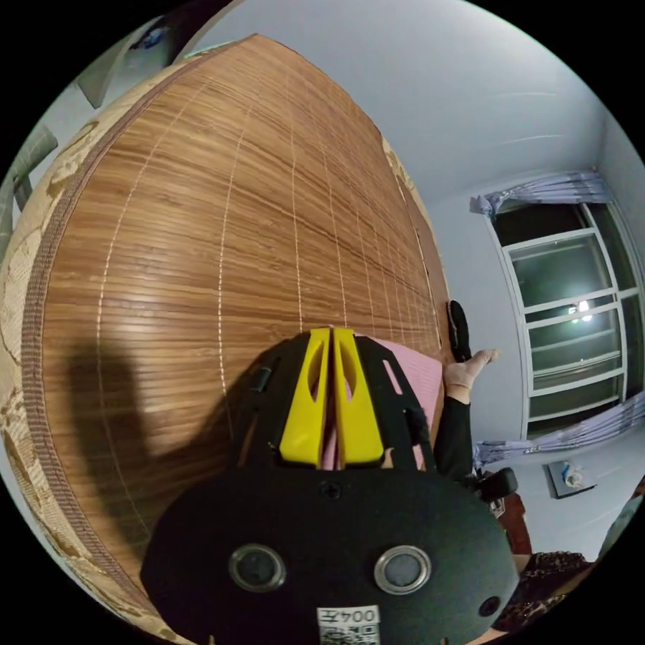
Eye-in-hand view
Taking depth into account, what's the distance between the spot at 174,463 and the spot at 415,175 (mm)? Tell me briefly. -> Somewhere around 2545 mm.
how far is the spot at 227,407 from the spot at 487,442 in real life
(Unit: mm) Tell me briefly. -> Best guess: 2442 mm.
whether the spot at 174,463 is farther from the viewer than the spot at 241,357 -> No
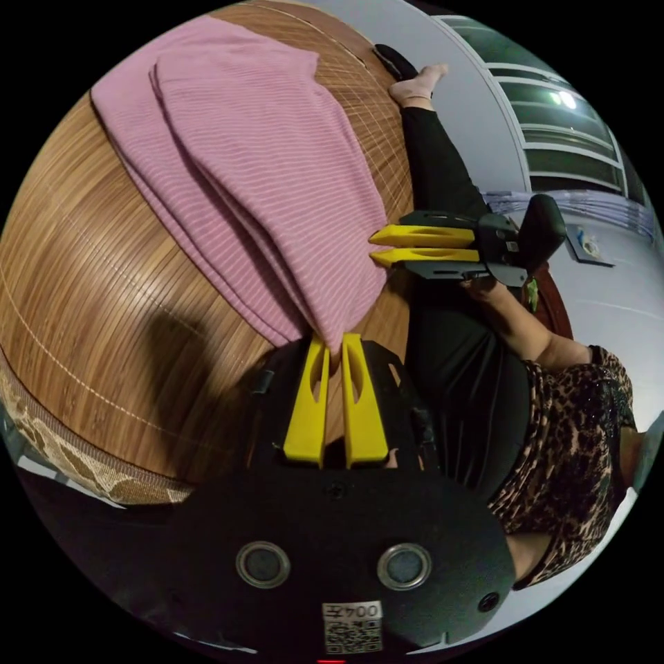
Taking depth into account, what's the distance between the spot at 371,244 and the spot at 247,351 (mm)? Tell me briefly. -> Somewhere around 174 mm.
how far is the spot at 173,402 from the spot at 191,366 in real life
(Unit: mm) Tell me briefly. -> Best guess: 28 mm.
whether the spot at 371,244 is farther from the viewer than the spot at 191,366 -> Yes
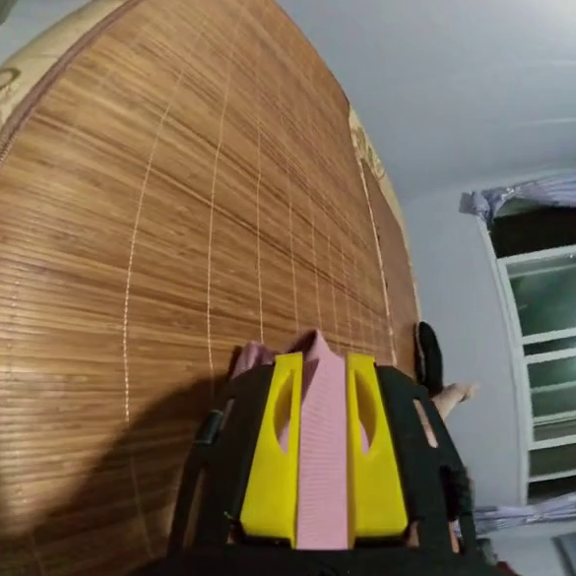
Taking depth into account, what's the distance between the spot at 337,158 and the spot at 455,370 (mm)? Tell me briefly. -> Somewhere around 1877 mm.
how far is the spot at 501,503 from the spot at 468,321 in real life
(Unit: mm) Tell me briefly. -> Best guess: 1512 mm.
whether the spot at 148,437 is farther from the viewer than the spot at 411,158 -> No
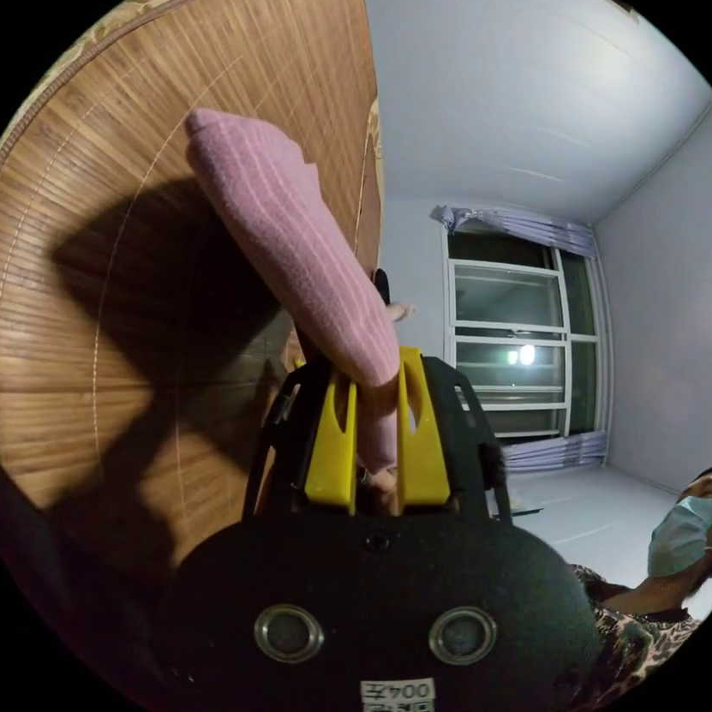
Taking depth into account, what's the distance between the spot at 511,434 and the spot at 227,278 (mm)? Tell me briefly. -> Somewhere around 2802 mm.
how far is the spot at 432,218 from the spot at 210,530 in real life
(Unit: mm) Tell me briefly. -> Best guess: 2993 mm.
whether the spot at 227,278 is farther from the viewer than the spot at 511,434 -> No
